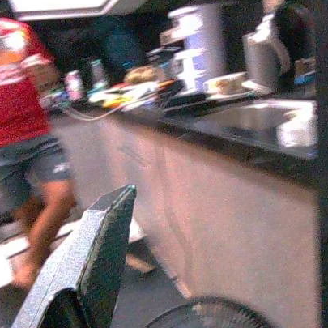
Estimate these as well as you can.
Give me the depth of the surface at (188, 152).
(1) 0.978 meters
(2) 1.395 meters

(1)

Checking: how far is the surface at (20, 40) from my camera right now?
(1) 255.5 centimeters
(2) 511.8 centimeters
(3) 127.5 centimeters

(3)

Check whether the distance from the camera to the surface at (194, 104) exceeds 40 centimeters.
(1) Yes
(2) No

(1)

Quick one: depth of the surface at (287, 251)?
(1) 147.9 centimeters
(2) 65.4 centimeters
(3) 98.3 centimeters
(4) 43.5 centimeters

(2)

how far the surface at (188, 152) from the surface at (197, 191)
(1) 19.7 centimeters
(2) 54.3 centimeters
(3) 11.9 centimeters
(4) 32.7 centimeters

(3)

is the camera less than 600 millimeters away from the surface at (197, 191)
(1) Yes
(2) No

(2)

